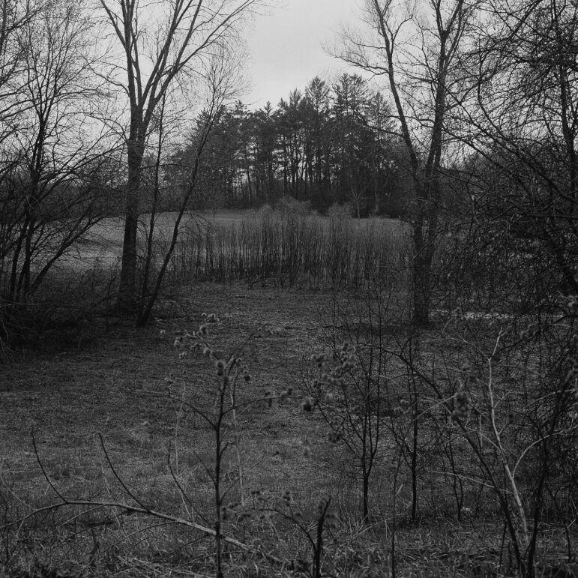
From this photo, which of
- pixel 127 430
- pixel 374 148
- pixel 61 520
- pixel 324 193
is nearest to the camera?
pixel 61 520

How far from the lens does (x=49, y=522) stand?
153 inches

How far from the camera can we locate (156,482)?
18.9ft

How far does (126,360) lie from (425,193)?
667 cm

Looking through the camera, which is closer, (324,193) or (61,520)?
(61,520)

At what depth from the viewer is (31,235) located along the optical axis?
11.0 metres

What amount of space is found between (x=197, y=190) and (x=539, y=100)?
413 inches

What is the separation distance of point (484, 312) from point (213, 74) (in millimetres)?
10094

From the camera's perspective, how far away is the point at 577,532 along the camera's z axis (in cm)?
361

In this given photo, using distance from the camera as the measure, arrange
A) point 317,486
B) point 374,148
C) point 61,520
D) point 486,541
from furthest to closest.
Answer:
1. point 374,148
2. point 317,486
3. point 61,520
4. point 486,541

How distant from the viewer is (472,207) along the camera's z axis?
4660 millimetres

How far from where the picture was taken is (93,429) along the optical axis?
7602 millimetres

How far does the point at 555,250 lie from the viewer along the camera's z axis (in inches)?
175

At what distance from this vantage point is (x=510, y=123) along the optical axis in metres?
5.20

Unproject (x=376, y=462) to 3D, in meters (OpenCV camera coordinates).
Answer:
(0.93, 1.85, 6.41)

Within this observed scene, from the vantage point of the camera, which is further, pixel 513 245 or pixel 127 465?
pixel 127 465

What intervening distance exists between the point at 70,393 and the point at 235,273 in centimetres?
1460

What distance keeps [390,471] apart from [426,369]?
69.4 inches

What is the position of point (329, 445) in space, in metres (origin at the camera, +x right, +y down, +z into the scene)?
(0.49, 1.89, 7.27)

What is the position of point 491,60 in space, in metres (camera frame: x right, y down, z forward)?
(1.72, -1.94, 5.13)

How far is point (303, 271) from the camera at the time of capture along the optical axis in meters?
22.9

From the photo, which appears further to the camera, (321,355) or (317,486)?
(317,486)

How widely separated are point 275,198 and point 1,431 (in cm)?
3658
